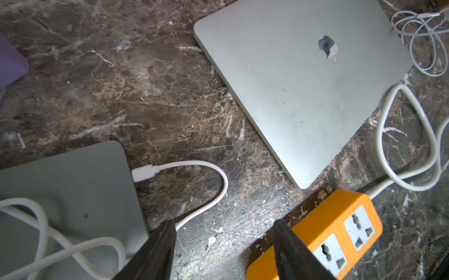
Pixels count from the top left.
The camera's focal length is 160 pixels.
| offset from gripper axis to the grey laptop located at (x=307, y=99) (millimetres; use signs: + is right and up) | [105, 42] |
